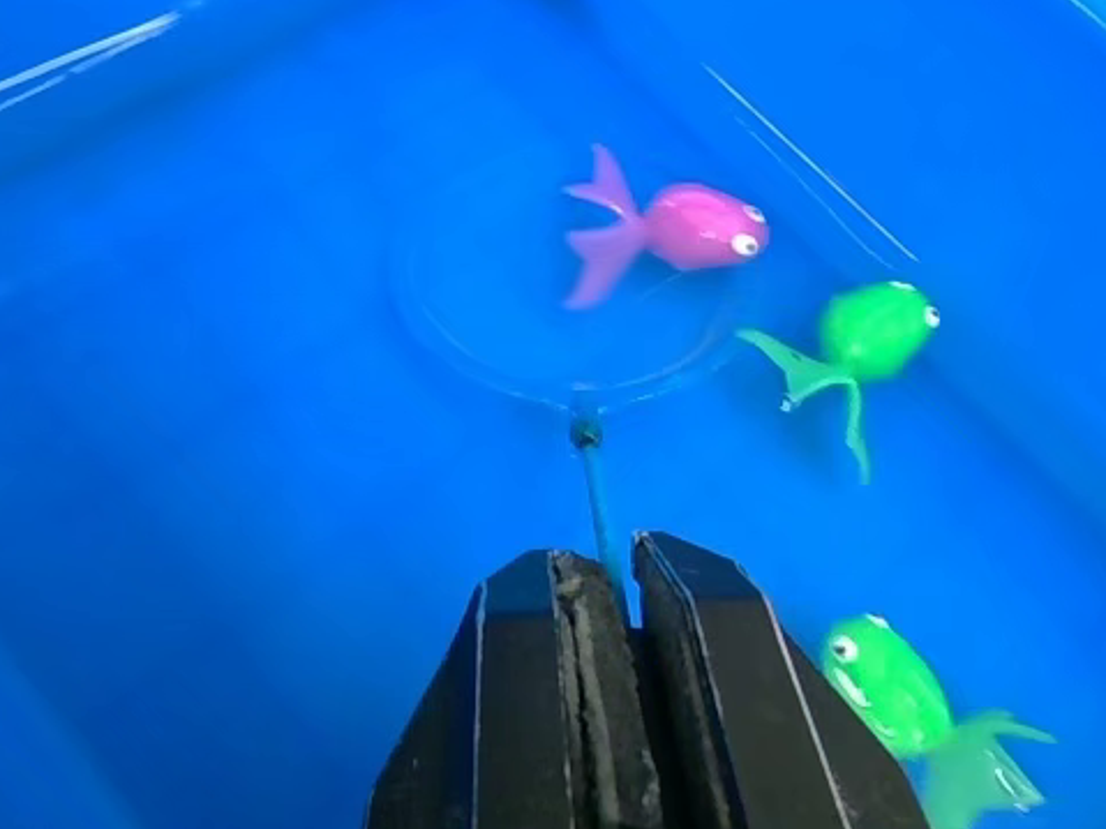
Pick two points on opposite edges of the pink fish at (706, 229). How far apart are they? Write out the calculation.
Real size ≈ 3.2 cm
Edges: (600, 227), (766, 231)
Size in the image = √((766 - 600)² + (231 - 227)²) = 166 px
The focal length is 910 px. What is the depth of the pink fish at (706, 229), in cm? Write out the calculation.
Distance from the camera = focal length × real size / size in the image = 910 × 3.2 / 166 = 17.5 cm
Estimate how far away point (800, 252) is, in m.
0.18
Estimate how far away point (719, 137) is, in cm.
19.1
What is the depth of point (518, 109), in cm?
18.7
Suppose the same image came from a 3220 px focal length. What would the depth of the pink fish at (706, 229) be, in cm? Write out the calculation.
Distance from the camera = focal length × real size / size in the image = 3220 × 3.2 / 166 = 62.1 cm
